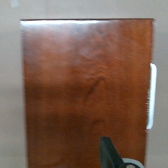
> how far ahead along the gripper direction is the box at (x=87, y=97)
Roughly 213 mm.
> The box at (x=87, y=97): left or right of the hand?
I'm going with right.
